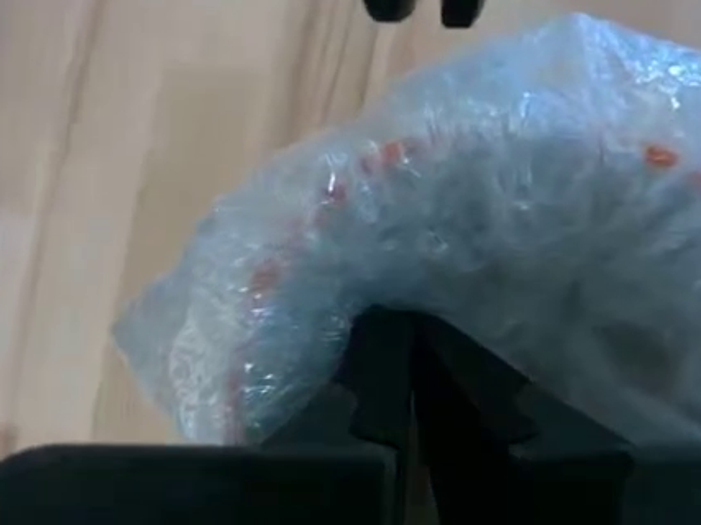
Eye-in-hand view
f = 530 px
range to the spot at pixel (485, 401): 68 millimetres
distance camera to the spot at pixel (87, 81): 124 millimetres
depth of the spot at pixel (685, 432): 90 millimetres
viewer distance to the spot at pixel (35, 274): 130 millimetres
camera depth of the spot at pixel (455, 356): 82 millimetres
